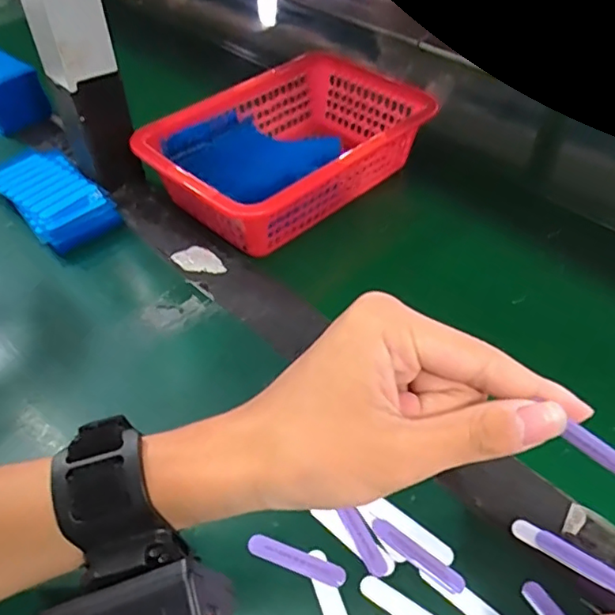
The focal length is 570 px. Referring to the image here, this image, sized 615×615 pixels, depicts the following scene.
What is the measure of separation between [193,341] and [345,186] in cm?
18.0

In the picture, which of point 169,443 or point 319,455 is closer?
point 319,455

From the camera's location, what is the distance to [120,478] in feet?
0.710

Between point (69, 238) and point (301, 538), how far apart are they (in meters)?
0.295

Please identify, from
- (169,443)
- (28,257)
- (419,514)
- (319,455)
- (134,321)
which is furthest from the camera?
(28,257)

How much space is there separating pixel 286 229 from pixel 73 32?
199 millimetres

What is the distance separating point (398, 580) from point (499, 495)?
7.2 cm

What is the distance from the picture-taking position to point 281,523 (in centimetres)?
30.1

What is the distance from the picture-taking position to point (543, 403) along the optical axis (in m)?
0.213

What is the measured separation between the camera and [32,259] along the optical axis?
0.436 m

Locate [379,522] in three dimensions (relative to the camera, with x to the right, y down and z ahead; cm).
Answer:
(3.8, 11.2, 29.8)

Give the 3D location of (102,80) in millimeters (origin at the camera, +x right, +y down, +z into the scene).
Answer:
(-152, -169, 426)

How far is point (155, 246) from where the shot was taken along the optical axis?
44.9cm

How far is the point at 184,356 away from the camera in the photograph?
0.376 meters

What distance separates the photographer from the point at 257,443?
214 mm

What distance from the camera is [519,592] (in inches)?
10.82

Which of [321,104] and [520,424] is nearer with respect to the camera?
[520,424]

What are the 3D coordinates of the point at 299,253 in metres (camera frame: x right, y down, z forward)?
(-0.006, -0.042, 0.446)

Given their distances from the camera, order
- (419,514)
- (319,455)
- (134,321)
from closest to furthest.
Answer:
1. (319,455)
2. (419,514)
3. (134,321)

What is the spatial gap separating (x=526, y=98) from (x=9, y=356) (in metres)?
1.167

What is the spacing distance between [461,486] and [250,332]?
0.538 ft

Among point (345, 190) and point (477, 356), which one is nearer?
point (477, 356)

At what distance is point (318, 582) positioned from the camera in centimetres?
28.0
